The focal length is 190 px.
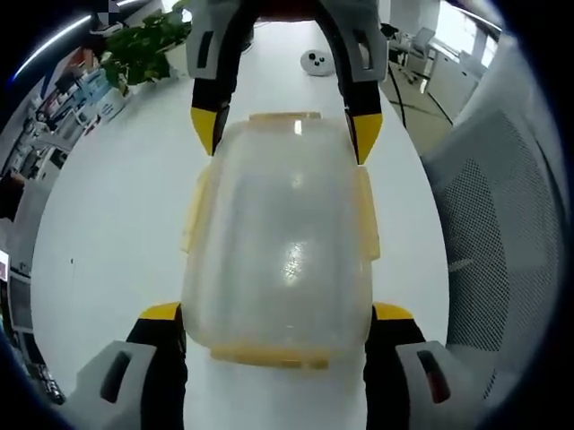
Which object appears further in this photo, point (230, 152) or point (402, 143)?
point (402, 143)

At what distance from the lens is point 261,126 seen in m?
0.16

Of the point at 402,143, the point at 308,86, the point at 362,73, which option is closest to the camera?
the point at 362,73

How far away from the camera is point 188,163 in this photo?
235 mm

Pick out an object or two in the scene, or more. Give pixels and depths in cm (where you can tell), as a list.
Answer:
- mesh office chair (502, 233)
- yellow latches (362, 215): 12.9 cm
- clear plastic food container (280, 242)
- potted plant (143, 45)
- white bench (117, 215)

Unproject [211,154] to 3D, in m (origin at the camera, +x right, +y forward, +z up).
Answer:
(-0.059, 0.141, 0.051)

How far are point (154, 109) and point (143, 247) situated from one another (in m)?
0.37

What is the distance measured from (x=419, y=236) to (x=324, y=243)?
0.438 ft

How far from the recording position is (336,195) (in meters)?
0.14

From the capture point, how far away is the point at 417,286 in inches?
5.88

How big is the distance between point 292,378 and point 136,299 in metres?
0.20

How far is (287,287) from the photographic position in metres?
0.11

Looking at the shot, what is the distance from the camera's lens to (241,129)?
0.524 feet

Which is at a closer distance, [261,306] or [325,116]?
[261,306]

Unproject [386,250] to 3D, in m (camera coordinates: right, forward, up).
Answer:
(0.103, 0.169, -0.033)

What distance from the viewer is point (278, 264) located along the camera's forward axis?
116 millimetres

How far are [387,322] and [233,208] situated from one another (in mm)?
124

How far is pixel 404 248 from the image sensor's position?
0.548 ft
